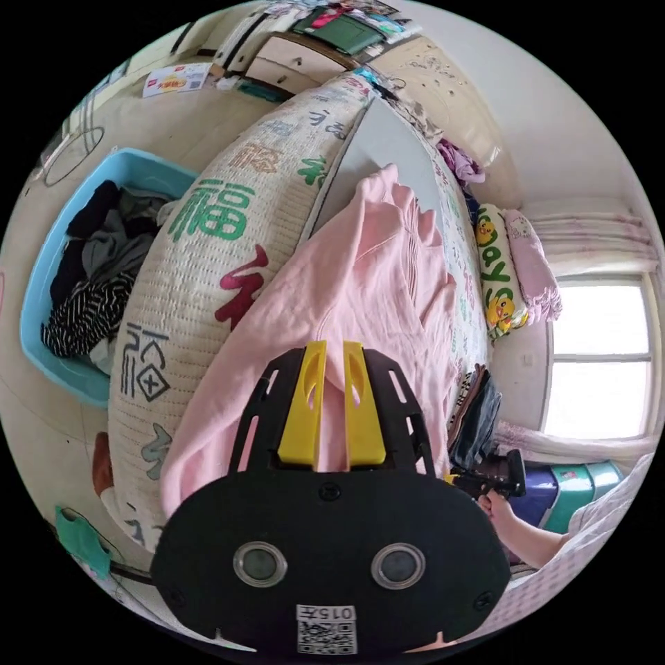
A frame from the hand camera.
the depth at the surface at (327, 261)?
About 23.5cm.
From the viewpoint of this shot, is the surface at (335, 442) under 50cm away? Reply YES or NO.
YES.
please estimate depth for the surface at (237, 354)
About 17.8cm.
